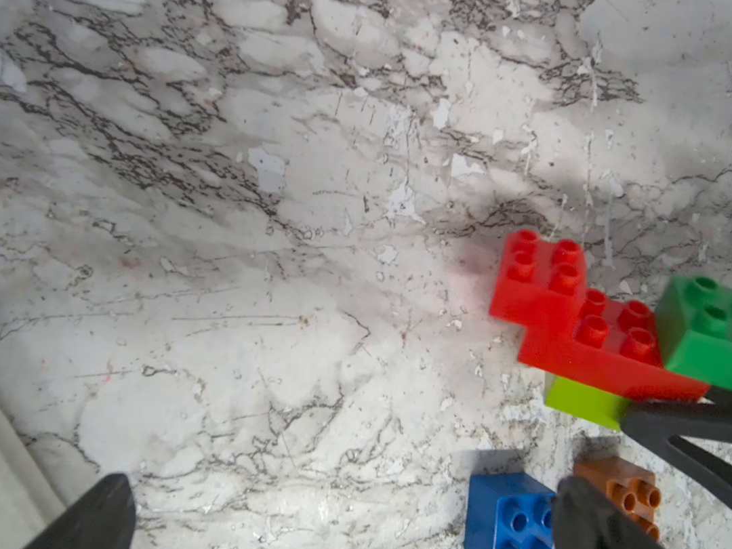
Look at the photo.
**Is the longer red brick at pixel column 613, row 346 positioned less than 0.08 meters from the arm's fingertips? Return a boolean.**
False

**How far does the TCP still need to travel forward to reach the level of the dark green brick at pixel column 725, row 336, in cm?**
Approximately 5.7 centimeters

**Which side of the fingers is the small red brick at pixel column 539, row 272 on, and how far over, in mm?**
Right 75 millimeters

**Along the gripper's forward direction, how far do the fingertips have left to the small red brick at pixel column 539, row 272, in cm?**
Approximately 8.4 centimeters

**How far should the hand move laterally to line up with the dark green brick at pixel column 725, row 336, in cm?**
Right 12.6 centimeters

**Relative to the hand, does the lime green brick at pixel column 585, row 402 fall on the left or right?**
Right

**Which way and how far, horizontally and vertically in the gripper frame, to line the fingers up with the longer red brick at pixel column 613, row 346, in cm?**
Right 9.9 centimeters; down 2.0 centimeters

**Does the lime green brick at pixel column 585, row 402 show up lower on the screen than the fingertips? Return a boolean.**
False

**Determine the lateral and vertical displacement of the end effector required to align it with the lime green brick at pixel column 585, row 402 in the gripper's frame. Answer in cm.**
Right 9.5 centimeters; down 4.5 centimeters

